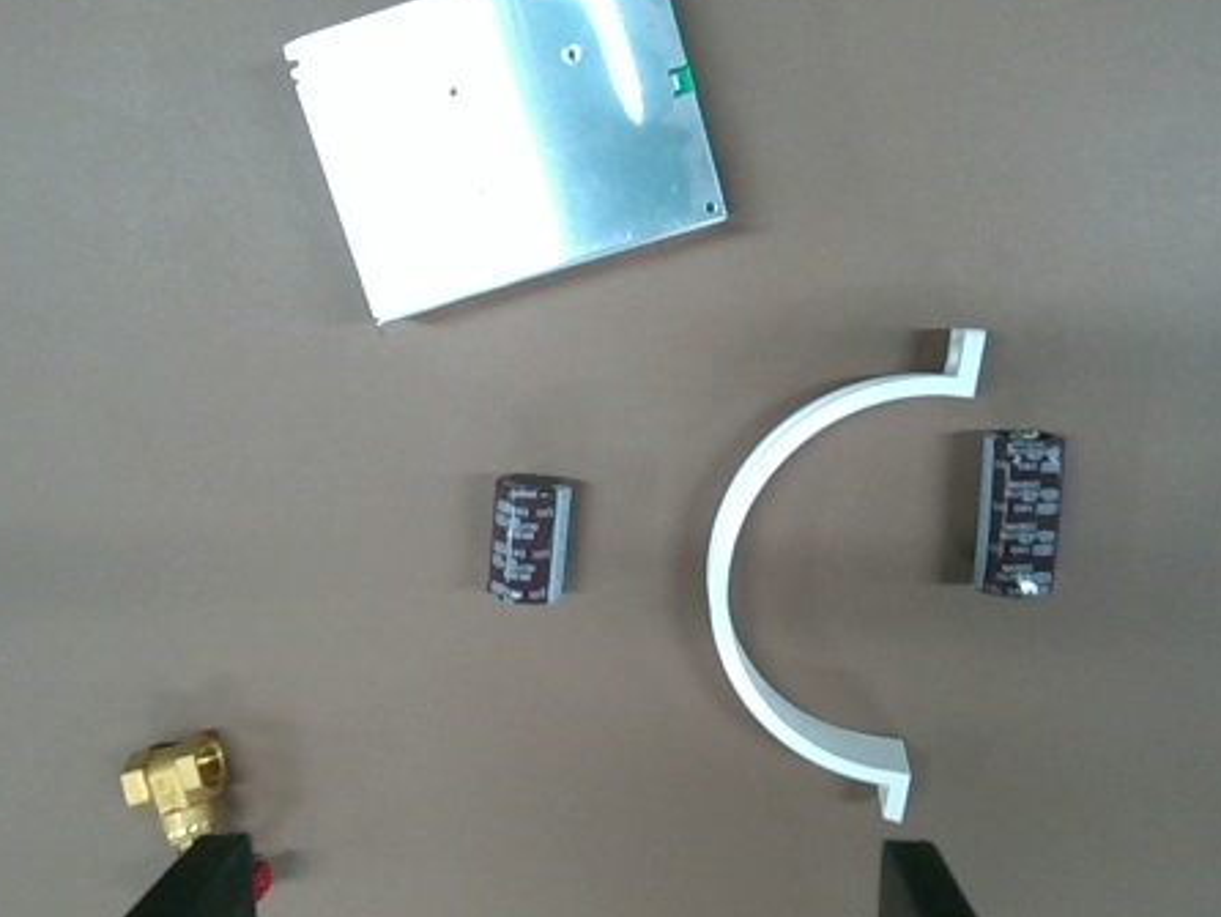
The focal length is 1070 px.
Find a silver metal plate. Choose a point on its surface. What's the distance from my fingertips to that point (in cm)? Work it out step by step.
Where the fingertips would meet: at (566, 897), depth ~ 16.4 cm
Silver metal plate: at (505, 121), depth ~ 36.0 cm
Forward = object depth - fingertip depth = 36.0 - 16.4 = 19.6 cm
Right of the fingertips ~ -3.3 cm
Down from the fingertips ~ -19.0 cm
Distance = sqrt(forward**2 + right**2 + down**2) = sqrt(19.6**2 + (-3.3)**2 + (-19.0)**2) = 27.5 cm
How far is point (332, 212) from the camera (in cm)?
40.5
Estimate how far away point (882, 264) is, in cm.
40.6
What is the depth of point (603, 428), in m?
0.42
